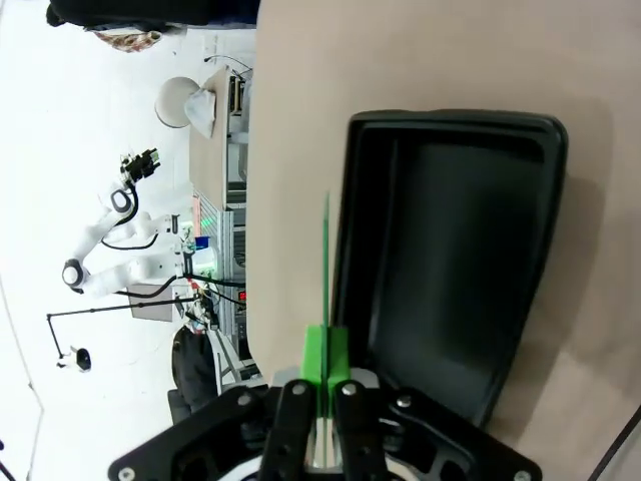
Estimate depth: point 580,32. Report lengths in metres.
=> 0.101 m
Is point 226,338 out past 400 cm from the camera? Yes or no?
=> No
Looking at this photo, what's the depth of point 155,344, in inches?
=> 106.5 in
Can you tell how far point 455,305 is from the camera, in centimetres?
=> 18.5 cm
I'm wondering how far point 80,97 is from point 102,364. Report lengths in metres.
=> 2.221 m
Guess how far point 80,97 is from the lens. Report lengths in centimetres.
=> 223.7 cm
